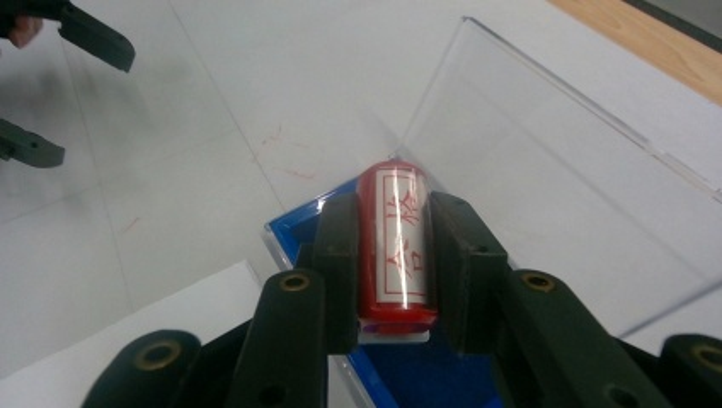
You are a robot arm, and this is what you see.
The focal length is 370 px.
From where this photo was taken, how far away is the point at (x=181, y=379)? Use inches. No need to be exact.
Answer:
2 in or so.
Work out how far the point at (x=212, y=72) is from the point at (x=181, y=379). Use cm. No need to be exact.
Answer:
Estimated: 28 cm.
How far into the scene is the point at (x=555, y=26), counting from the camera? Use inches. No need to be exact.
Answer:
Estimated at 12 in.
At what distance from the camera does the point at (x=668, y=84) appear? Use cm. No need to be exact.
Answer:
The camera is 28 cm from the point at (x=668, y=84).
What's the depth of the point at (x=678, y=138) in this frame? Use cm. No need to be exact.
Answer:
It's about 25 cm away.
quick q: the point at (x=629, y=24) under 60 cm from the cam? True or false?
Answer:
true
